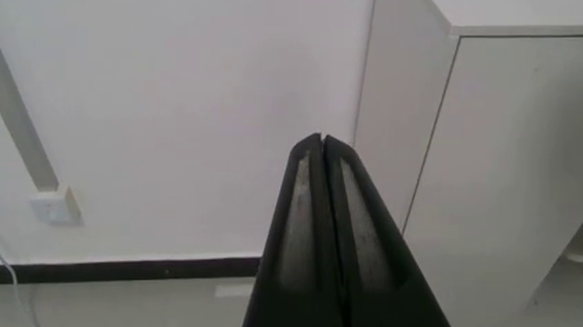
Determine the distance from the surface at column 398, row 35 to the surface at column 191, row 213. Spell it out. twenty-two inches
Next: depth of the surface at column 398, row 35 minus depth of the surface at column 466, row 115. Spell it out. four inches
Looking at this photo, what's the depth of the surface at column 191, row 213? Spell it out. thirty-six inches
